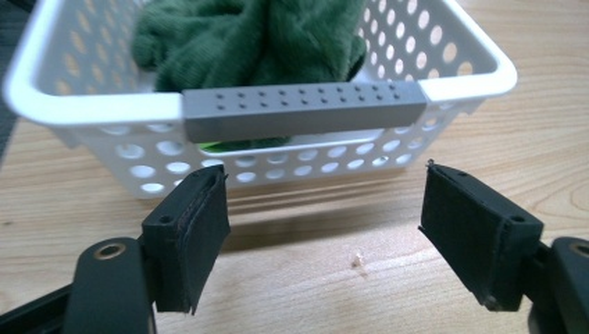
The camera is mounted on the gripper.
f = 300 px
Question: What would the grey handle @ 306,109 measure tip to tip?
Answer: 7.9 cm

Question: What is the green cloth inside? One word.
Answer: Basket

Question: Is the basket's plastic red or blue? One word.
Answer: White

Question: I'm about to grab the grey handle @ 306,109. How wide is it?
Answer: 1.6 cm

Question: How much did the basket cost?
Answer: I can't tell its price from the photo.

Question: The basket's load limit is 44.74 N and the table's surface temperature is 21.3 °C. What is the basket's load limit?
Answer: The basket's load limit is 44.74 N.

